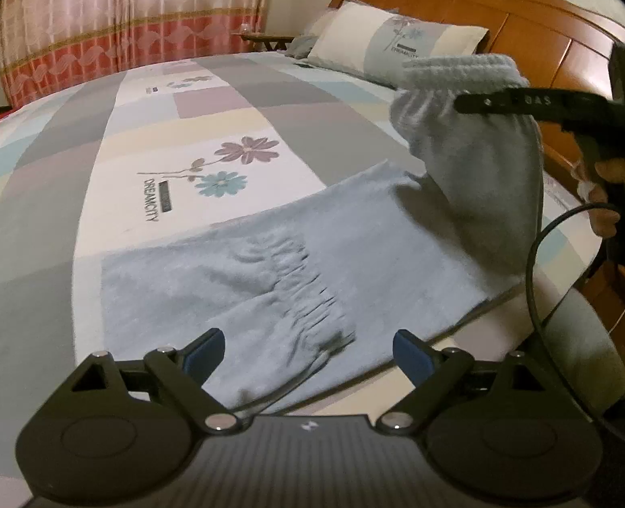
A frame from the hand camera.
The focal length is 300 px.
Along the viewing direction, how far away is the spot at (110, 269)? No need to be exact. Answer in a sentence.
The spot at (110, 269) has a depth from the camera of 10 inches.

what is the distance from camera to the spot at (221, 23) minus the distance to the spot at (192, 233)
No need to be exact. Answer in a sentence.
Relative to the camera, the spot at (221, 23) is deeper than the spot at (192, 233) by 56 inches.

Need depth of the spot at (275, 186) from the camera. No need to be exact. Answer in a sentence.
The z-distance from the camera to the spot at (275, 186) is 16 inches.

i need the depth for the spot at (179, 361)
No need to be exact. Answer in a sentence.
From the viewpoint of this photo, the spot at (179, 361) is 4 inches away.

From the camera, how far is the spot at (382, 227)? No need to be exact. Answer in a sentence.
From where the picture was taken, the spot at (382, 227) is about 14 inches away.

